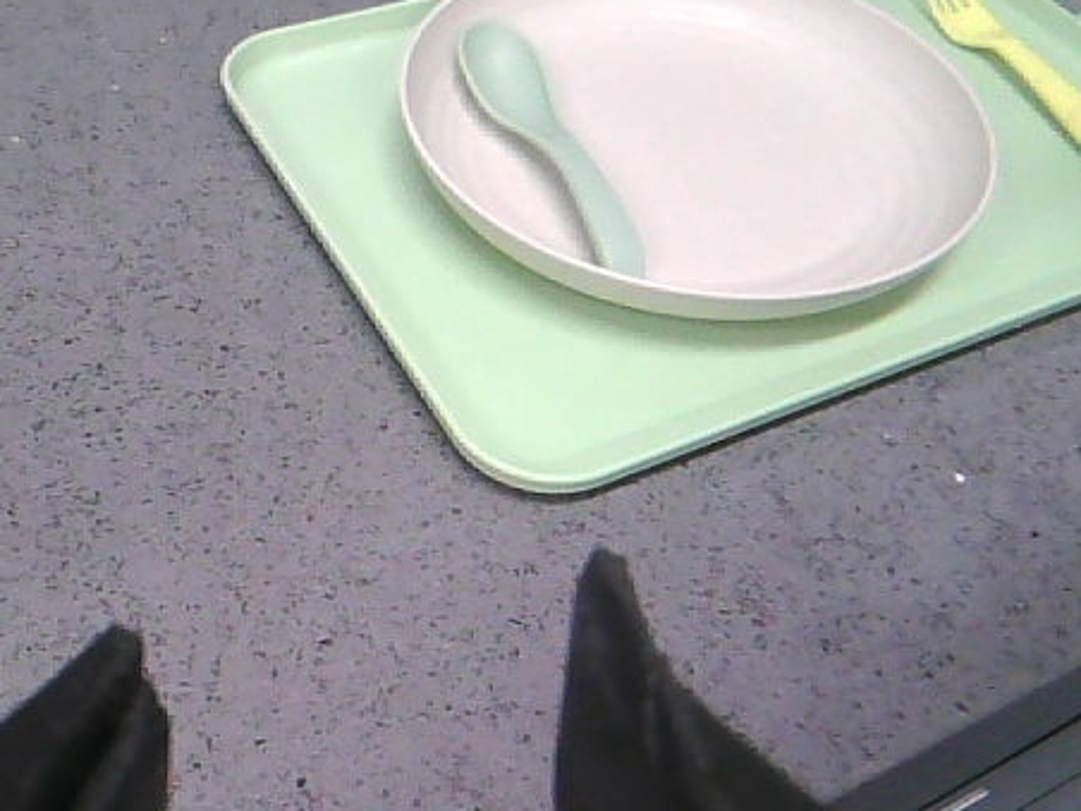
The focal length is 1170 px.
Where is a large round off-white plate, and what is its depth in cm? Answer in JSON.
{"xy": [795, 151], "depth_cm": 47.3}
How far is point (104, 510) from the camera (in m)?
0.354
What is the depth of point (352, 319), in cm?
41.0
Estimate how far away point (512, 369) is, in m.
0.394
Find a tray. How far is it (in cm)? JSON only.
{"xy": [560, 391], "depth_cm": 38.8}
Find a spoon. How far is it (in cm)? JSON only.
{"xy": [496, 61], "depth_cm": 47.5}
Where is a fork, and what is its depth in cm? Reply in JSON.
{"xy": [965, 20], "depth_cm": 54.4}
